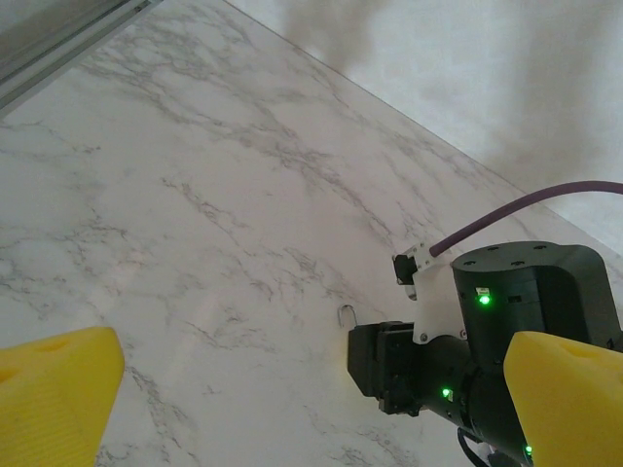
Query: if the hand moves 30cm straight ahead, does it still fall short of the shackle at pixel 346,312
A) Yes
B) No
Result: B
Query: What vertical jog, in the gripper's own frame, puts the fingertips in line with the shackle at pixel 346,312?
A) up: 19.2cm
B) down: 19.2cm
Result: B
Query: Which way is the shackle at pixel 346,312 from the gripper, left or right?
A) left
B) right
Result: B
